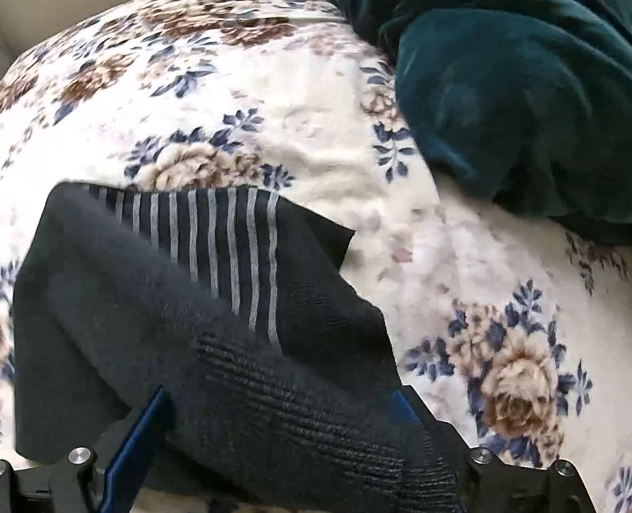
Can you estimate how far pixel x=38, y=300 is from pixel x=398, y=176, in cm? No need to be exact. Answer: I'd say 32cm.
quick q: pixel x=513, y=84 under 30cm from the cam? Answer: Yes.
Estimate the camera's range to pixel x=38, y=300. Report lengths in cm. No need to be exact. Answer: Roughly 19cm from the viewpoint.
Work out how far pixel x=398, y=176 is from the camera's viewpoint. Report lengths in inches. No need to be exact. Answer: Looks like 11in.
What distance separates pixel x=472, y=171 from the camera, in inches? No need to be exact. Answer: That's 10in.
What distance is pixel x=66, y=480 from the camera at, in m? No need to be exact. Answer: I'd estimate 0.05m.
